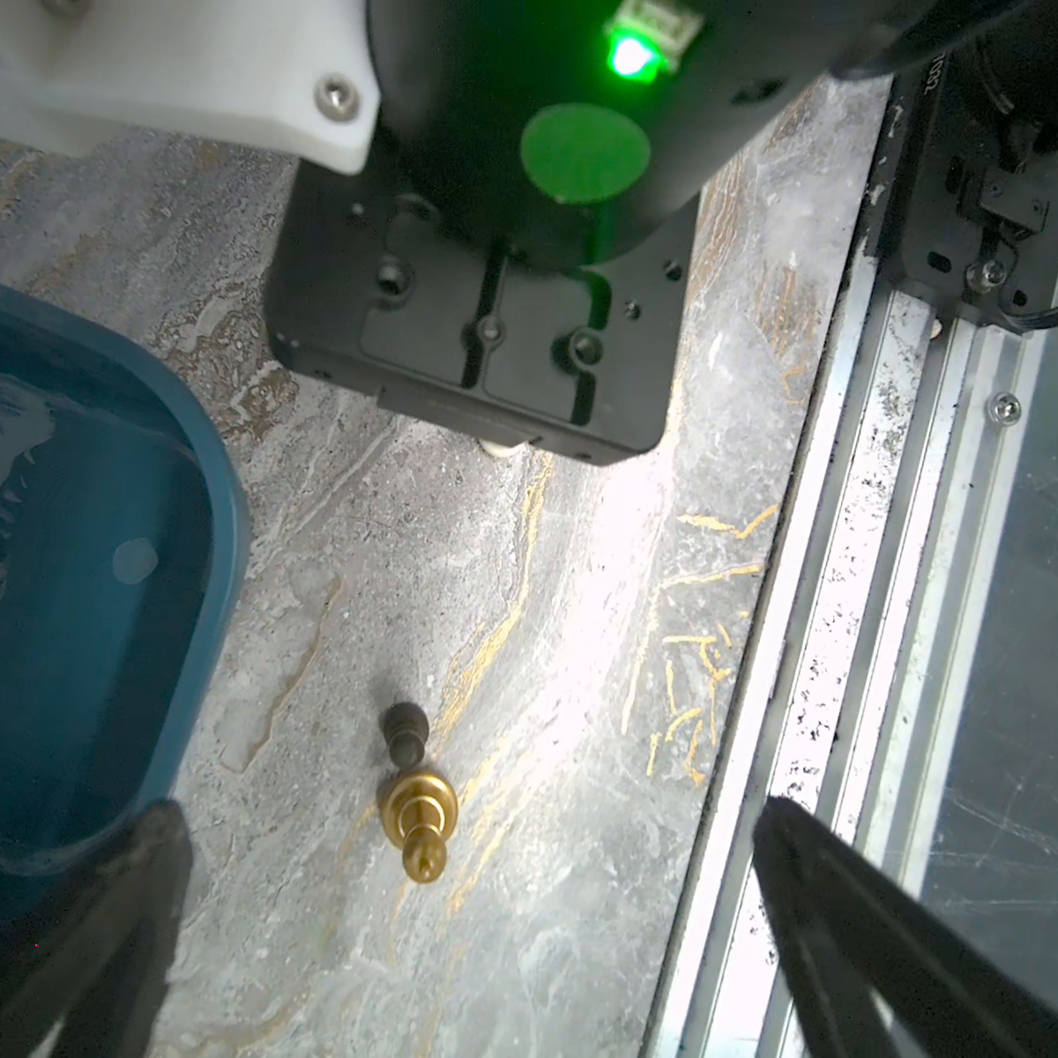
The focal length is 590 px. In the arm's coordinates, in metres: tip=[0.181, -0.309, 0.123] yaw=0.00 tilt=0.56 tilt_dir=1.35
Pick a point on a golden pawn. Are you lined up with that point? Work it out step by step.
Golden pawn: pixel (416, 806)
Spot straight below the gripper: (437, 682)
Error right in the image ≈ -0.008 m
Error up in the image ≈ -0.034 m
Image right, in the arm's axes = (cos(yaw), sin(yaw)) = (cos(0.00), sin(0.00)) = (1.000, 0.000)
Image up, in the arm's axes = (-sin(yaw), cos(yaw)) = (0.000, 1.000)
Move = error right × image right + error up × image up = -0.008 × (1.000, 0.000) + (-0.034) × (0.000, 1.000) = (-0.008, -0.034) m
Goal = tip + move = (0.181, -0.309) + (-0.008, -0.034) = (0.173, -0.343) m
Length of the move = √((-0.008)² + (-0.034)²) = 0.035 m
Lined up (within 0.02 m)? 0.035 ≥ 0.02, so no
